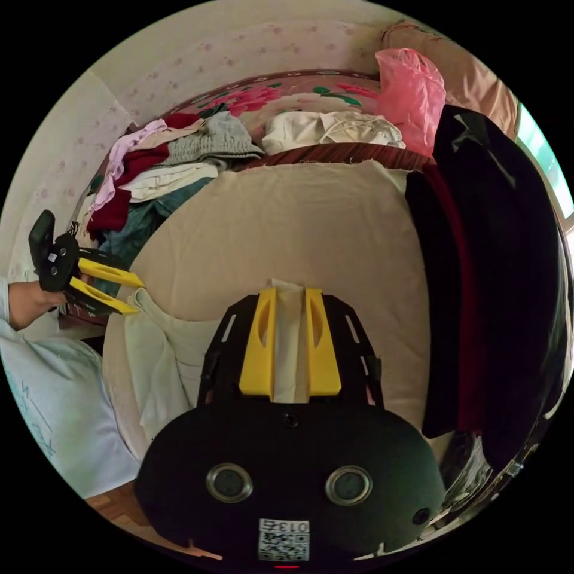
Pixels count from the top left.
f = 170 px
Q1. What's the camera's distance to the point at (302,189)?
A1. Approx. 7.7 inches

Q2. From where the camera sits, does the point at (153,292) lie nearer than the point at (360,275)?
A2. No

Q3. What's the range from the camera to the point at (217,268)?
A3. Approx. 7.5 inches

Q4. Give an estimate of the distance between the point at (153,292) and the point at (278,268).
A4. Approx. 7.6 inches

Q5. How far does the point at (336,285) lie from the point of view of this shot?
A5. Approx. 6.7 inches

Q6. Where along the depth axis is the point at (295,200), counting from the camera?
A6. Approx. 7.6 inches

